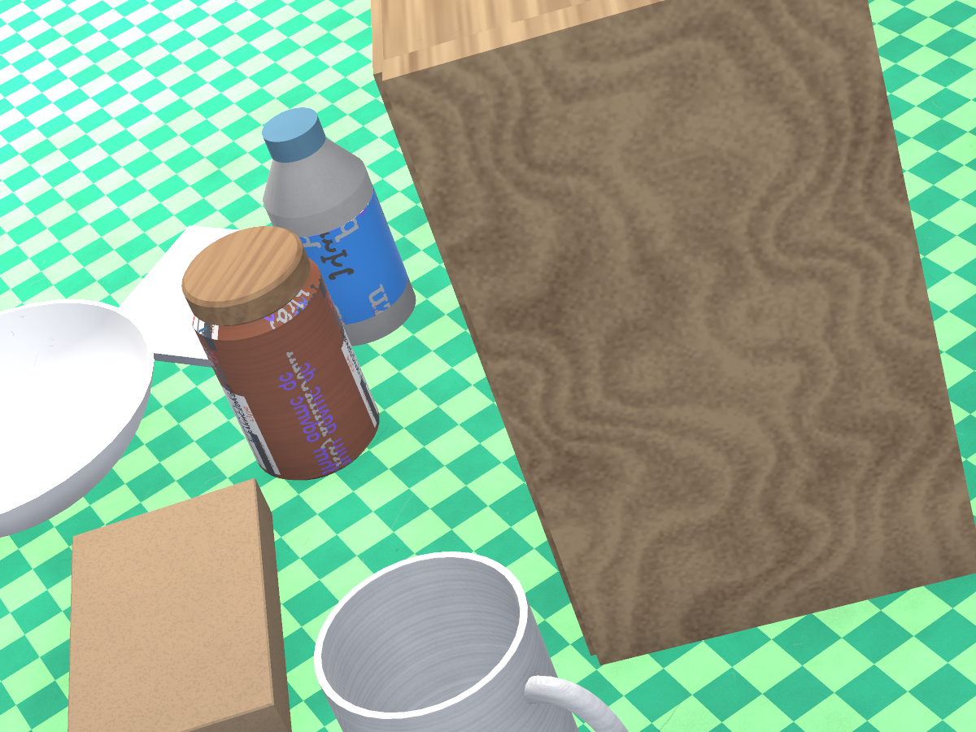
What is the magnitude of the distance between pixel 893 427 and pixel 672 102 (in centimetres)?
17.9

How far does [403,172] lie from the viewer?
4.172 ft

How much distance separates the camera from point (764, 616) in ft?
2.988

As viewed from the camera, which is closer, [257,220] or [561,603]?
[561,603]

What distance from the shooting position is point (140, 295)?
1.240 metres

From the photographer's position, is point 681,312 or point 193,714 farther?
point 193,714

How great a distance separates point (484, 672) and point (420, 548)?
0.481ft

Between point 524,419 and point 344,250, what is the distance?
11.87 inches

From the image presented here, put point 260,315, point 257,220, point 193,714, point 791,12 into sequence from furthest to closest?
1. point 257,220
2. point 260,315
3. point 193,714
4. point 791,12

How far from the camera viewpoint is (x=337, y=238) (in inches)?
43.69

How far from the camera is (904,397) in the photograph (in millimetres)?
842

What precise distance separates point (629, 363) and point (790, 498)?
99mm

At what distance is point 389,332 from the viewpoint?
1151 mm

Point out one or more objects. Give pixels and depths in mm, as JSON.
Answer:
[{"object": "bottle", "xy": [337, 224], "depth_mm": 1105}]

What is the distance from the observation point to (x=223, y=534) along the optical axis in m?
1.021

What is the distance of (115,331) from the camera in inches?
45.78

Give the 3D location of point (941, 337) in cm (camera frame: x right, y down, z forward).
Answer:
(21.5, -1.3, 102.2)

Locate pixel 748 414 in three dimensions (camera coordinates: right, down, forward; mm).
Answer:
(102, 19, 843)
